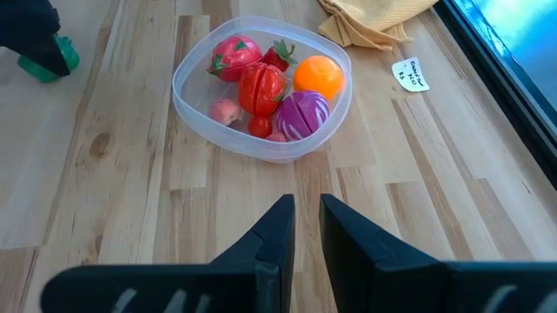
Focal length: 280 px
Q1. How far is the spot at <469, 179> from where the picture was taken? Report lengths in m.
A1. Looks like 0.303 m.

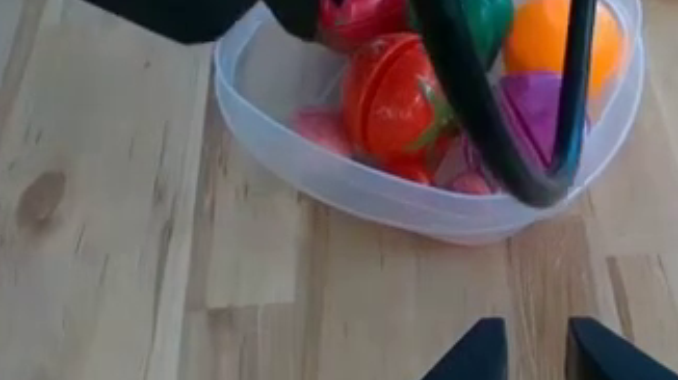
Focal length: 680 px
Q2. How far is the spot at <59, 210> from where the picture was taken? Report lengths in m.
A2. Looks like 0.322 m.

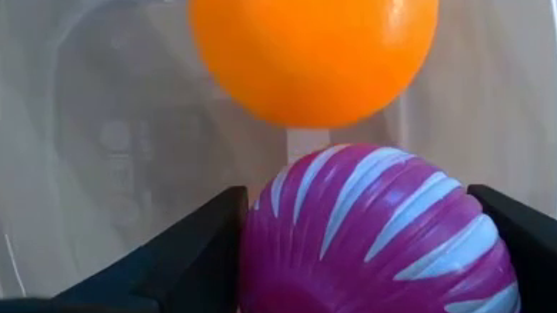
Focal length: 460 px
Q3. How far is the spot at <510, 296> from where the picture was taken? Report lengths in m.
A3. Looks like 0.072 m.

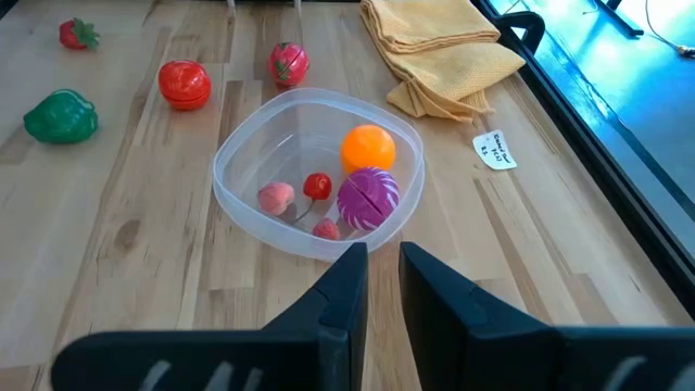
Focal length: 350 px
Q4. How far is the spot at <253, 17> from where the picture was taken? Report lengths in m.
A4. Looks like 0.557 m.

